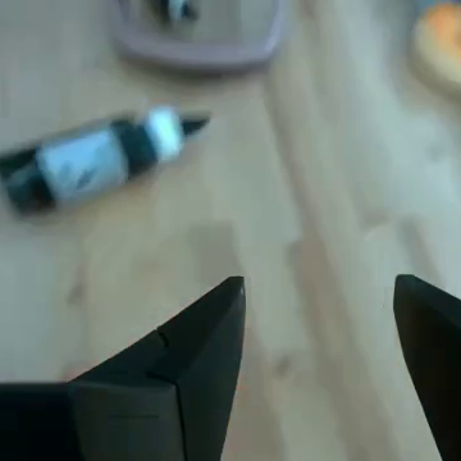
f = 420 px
How wide is the dark bottle @ (56, 172), so I know how far to open the claw? Reply in plain English.
3.5 centimetres
Report the longest visible dimension of the dark bottle @ (56, 172). Reply in plain English.
That's around 11.4 centimetres.
